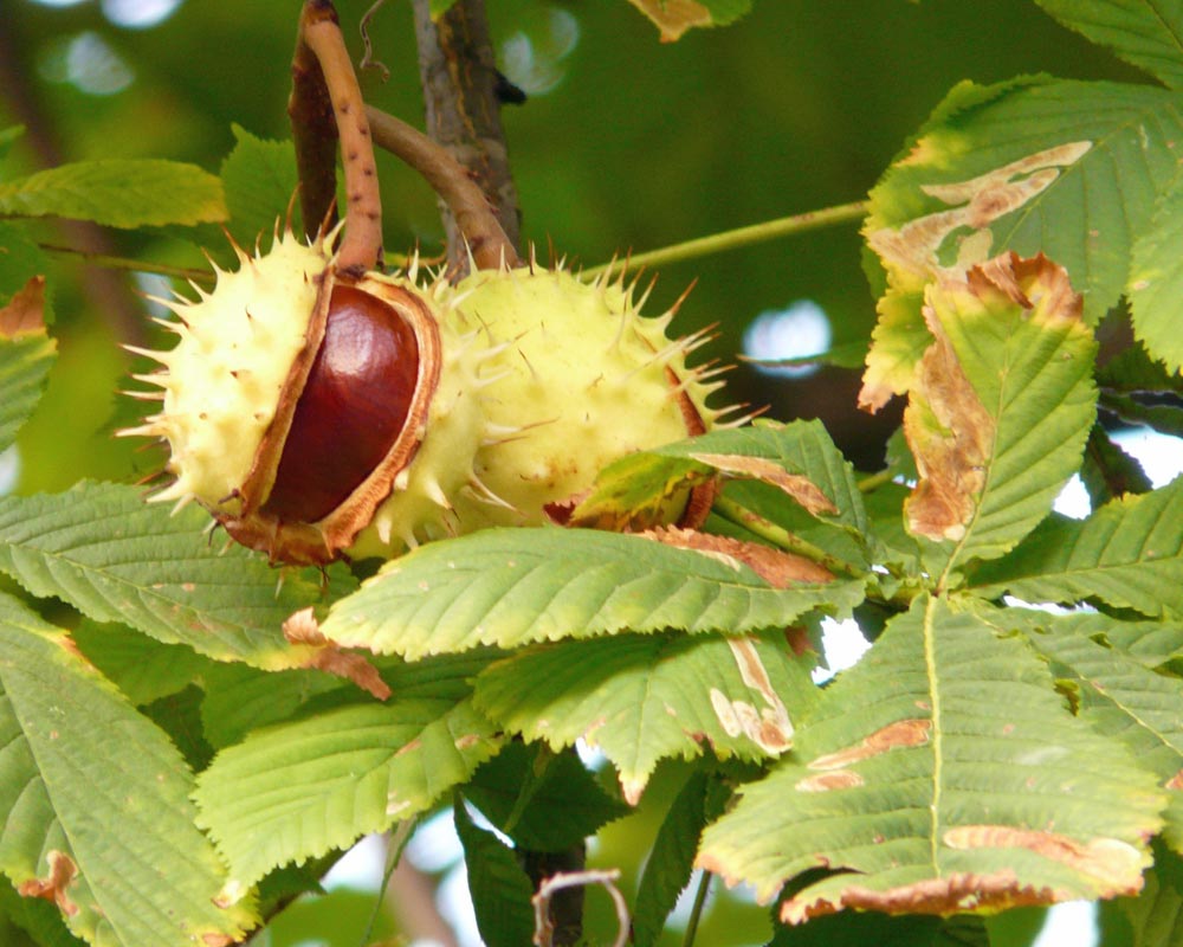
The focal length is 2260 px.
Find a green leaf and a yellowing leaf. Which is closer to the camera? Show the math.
Green leaf: pixel (562, 594), depth ≈ 35.8 cm
Yellowing leaf: pixel (996, 405), depth ≈ 39.9 cm
Comparison: 35.8 < 39.9
Closer to the camera: green leaf
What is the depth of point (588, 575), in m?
0.362
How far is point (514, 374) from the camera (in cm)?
40.7
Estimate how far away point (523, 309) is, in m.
0.417
